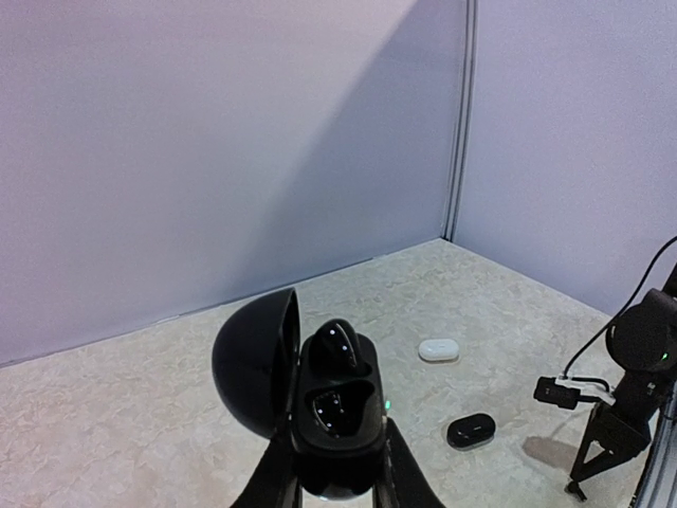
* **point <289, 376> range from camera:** 0.077 m
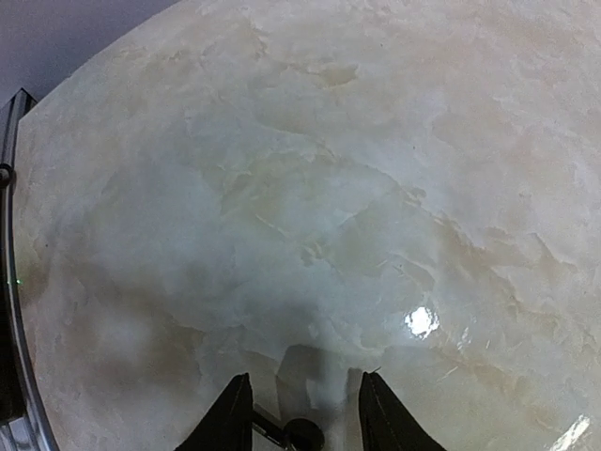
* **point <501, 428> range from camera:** 0.091 m
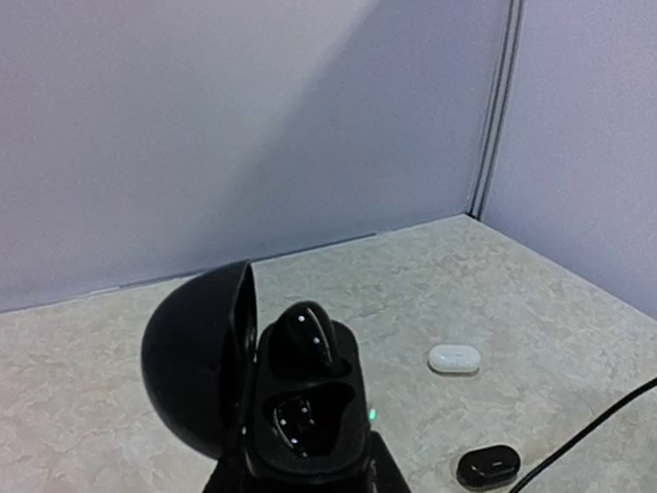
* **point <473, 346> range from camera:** 0.609 m
